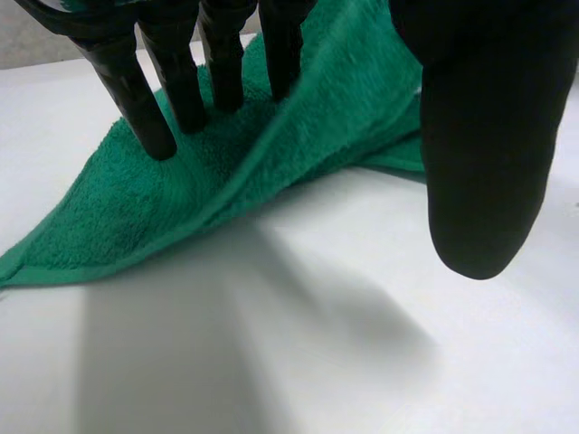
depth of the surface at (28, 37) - 0.560 m
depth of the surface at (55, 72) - 0.513 m
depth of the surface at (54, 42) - 0.578 m
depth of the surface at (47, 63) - 0.578 m
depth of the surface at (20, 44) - 0.559 m
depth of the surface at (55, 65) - 0.550 m
